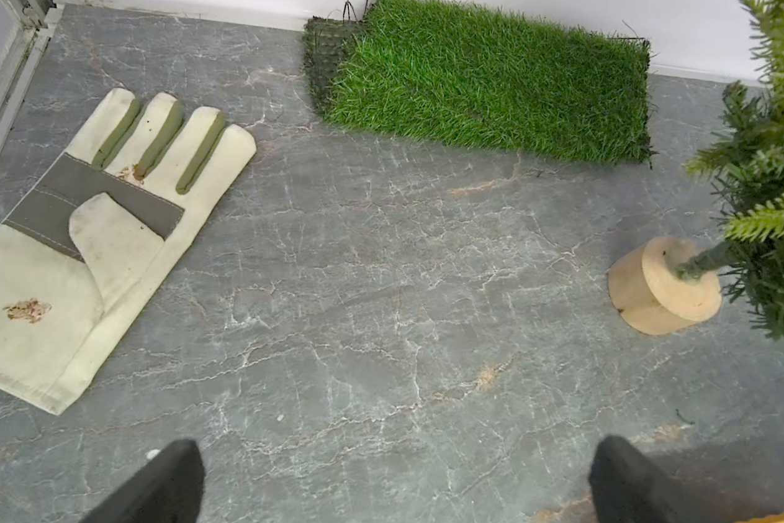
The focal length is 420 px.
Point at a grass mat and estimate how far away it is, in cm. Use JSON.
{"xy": [483, 79], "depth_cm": 44.7}
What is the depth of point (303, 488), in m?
0.297
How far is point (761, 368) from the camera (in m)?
0.406
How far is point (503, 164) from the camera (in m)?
0.451
